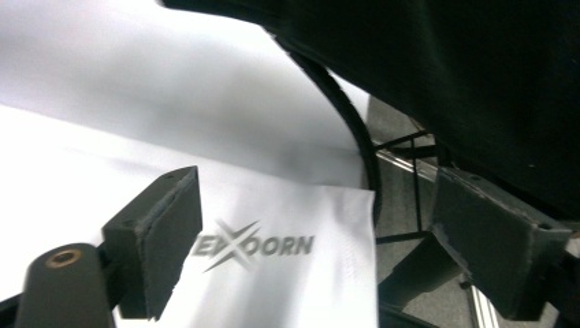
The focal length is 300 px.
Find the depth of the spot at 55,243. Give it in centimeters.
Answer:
11.7 cm
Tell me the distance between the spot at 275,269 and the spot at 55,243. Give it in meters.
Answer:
0.092 m
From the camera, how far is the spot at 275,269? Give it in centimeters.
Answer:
14.2 cm
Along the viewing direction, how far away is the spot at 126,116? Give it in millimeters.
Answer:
161 mm
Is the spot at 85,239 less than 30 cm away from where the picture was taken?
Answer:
yes
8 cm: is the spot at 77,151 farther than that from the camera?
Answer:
yes
